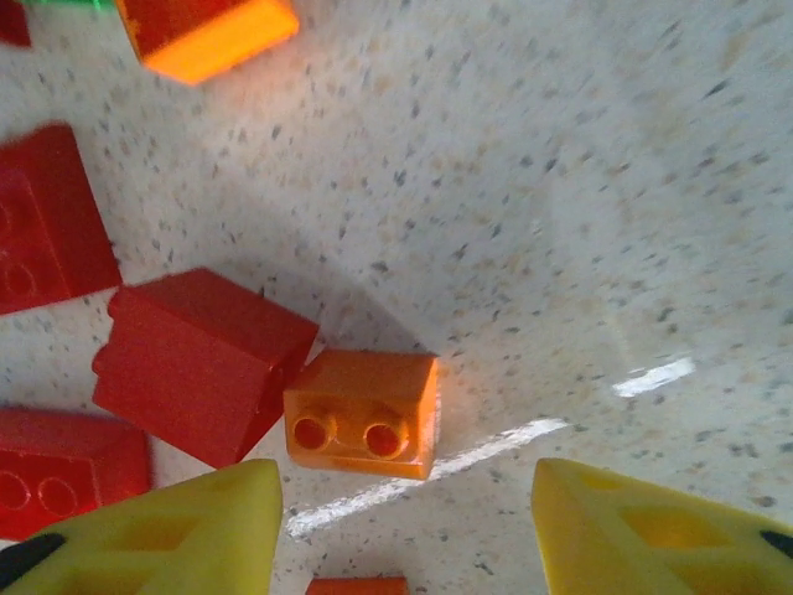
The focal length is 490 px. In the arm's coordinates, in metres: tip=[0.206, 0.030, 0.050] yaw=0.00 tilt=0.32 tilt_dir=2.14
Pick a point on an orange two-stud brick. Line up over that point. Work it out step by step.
Orange two-stud brick: at (364, 412)
Spot straight below the gripper: (415, 452)
Error right in the image ~ -0.011 m
Error up in the image ~ 0.009 m
Image right, in the arm's axes = (cos(yaw), sin(yaw)) = (cos(0.00), sin(0.00)) = (1.000, 0.000)
Image up, in the arm's axes = (-sin(yaw), cos(yaw)) = (0.000, 1.000)
Move = error right * image right + error up * image up = -0.011 * (1.000, 0.000) + 0.009 * (0.000, 1.000) = (-0.011, 0.009) m
New position = tip + move = (0.206, 0.030) + (-0.011, 0.009) = (0.195, 0.039) m
Distance to move = sqrt((-0.011)**2 + 0.009**2) = 0.014 m
Lined up already (within 0.02 m)? 0.014 < 0.02, so yes
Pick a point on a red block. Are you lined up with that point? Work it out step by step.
Red block: at (198, 367)
Spot straight below the gripper: (415, 452)
Error right in the image ~ -0.048 m
Error up in the image ~ 0.018 m
Image right, in the arm's axes = (cos(yaw), sin(yaw)) = (cos(0.00), sin(0.00)) = (1.000, 0.000)
Image up, in the arm's axes = (-sin(yaw), cos(yaw)) = (0.000, 1.000)
Move = error right * image right + error up * image up = -0.048 * (1.000, 0.000) + 0.018 * (0.000, 1.000) = (-0.048, 0.018) m
New position = tip + move = (0.206, 0.030) + (-0.048, 0.018) = (0.158, 0.048) m
Distance to move = sqrt((-0.048)**2 + 0.018**2) = 0.051 m
Lined up (within 0.02 m)? 0.051 >= 0.02, so no
